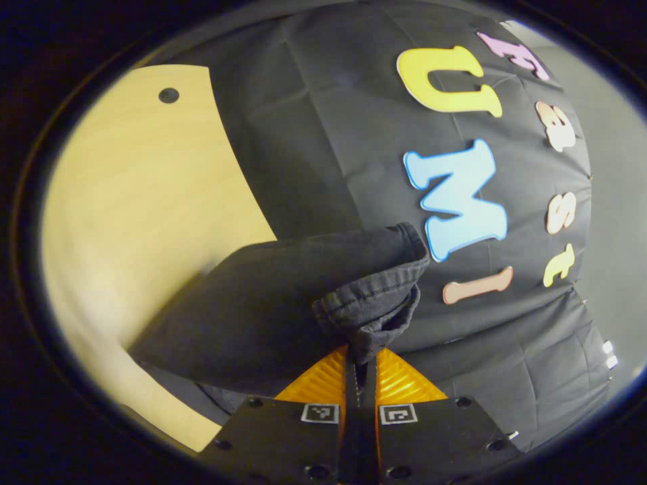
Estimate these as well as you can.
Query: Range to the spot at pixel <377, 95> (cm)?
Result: 48.3 centimeters
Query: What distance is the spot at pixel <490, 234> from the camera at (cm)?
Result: 59.0 centimeters
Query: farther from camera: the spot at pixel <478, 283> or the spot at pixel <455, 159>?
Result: the spot at pixel <478, 283>
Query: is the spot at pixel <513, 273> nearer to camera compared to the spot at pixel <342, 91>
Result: no
